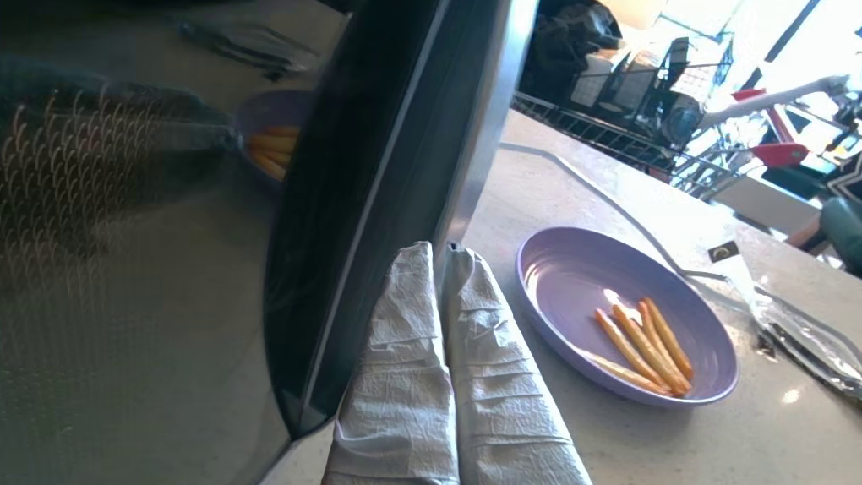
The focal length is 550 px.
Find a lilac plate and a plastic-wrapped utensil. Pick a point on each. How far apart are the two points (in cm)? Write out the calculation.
Lilac plate: at (581, 275), depth ≈ 49.6 cm
Plastic-wrapped utensil: at (820, 350), depth ≈ 52.3 cm
Gap across the image ≈ 25.4 cm
Depth gap = 52.3 - 49.6 = 2.7 cm
Distance = √(gap across the image² + depth gap²) = √(25.4² + 2.7²) = 25.5 cm
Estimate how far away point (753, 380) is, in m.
0.47
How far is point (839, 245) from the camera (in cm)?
172.4
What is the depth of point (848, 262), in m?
1.66
